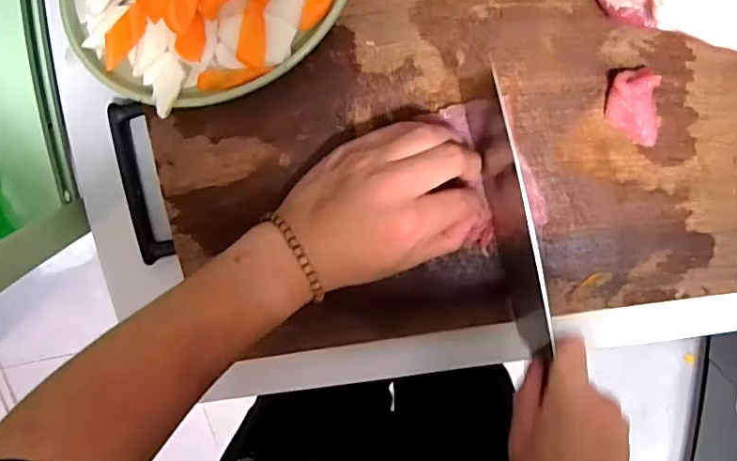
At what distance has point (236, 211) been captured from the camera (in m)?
0.398

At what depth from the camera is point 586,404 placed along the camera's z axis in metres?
0.314

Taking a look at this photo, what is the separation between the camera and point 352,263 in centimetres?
34.7

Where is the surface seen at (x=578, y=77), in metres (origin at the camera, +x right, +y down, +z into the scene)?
(0.139, -0.110, 0.371)

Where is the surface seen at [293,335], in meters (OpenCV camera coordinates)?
(-0.056, 0.076, 0.421)

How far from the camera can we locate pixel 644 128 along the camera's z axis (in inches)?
14.61

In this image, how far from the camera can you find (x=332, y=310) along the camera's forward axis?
41.3 centimetres

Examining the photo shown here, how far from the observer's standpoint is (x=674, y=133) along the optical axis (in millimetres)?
377

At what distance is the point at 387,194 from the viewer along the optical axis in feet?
1.087

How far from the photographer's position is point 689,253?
0.402 meters

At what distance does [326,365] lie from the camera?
49.8 cm

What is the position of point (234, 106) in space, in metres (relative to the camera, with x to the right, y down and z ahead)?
(-0.089, -0.085, 0.378)
